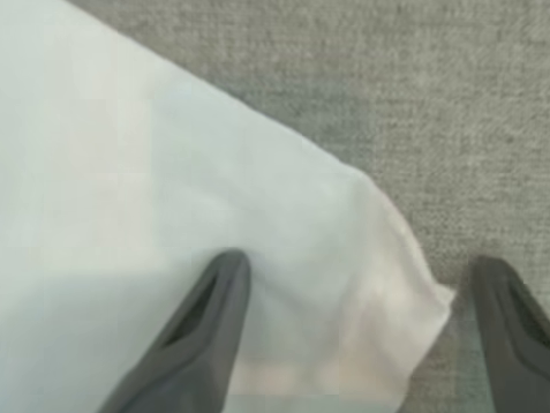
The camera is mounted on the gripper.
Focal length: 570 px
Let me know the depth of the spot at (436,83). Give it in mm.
92
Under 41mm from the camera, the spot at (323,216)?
no
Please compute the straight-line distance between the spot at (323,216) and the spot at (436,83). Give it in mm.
29
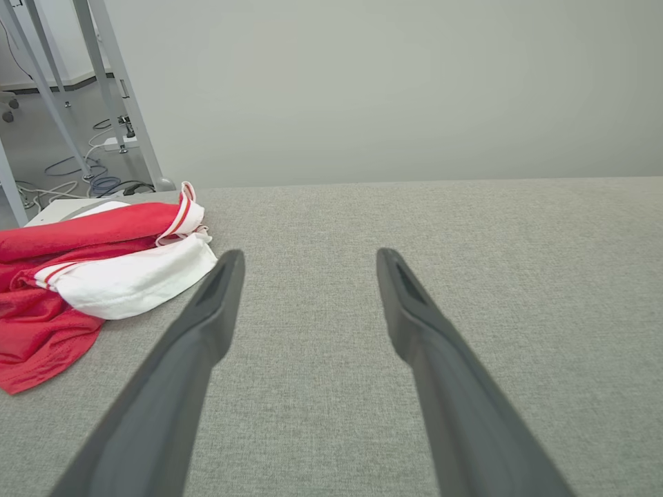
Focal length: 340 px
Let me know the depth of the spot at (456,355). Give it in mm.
73
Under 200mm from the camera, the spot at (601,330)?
no
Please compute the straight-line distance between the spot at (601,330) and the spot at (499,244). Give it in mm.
108
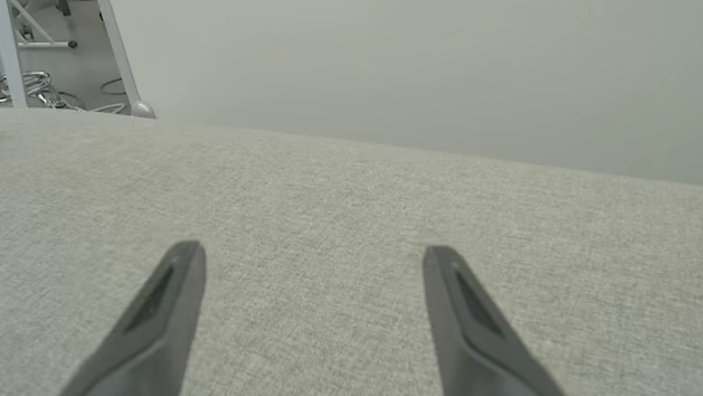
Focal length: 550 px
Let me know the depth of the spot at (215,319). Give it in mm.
203
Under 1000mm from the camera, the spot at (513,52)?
yes
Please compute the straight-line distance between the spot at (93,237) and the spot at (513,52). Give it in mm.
394
